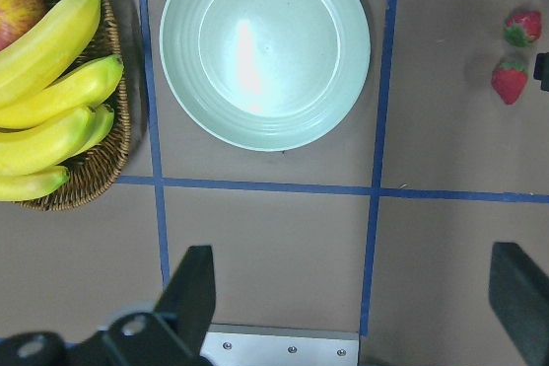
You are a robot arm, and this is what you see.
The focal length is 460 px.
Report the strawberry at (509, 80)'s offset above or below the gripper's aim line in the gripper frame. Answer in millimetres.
Up by 37 mm.

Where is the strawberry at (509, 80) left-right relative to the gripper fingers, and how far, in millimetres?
Right by 161 mm.

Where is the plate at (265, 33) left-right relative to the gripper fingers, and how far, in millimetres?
Left by 69 mm.

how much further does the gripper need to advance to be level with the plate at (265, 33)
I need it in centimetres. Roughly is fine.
30 cm.

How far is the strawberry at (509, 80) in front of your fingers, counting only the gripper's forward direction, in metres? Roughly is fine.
0.29 m.

